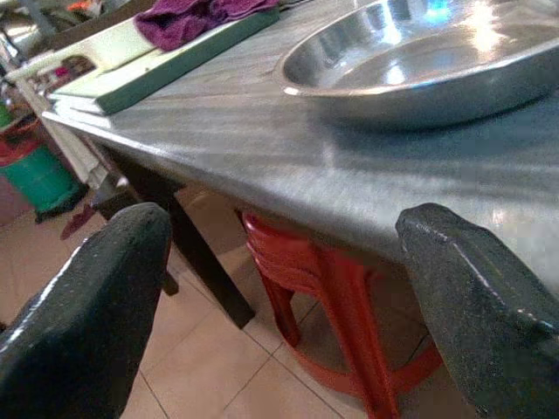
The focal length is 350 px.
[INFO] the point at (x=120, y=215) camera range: 8 centimeters.
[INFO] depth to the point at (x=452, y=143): 14 centimeters.
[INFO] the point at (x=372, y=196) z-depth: 13 centimeters.
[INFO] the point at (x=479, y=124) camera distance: 14 centimeters.
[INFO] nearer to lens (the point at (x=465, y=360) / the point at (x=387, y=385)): The point at (x=465, y=360).
